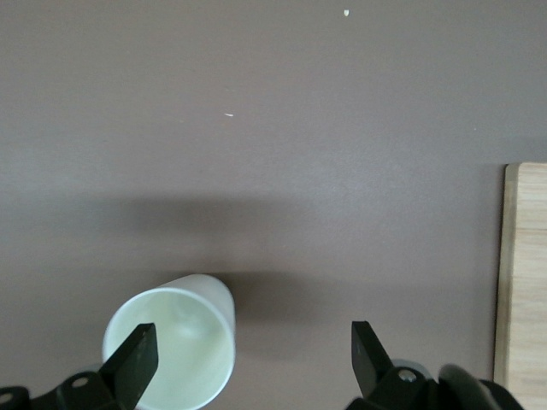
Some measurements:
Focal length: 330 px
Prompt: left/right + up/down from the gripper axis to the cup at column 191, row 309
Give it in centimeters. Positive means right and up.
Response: -5.8, -3.7

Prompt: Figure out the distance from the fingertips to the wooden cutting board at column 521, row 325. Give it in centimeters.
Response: 22.6

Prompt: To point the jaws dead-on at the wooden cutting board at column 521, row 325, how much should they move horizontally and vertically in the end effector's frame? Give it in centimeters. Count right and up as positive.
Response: 20.5, -4.4

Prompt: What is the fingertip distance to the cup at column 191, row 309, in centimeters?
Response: 12.5

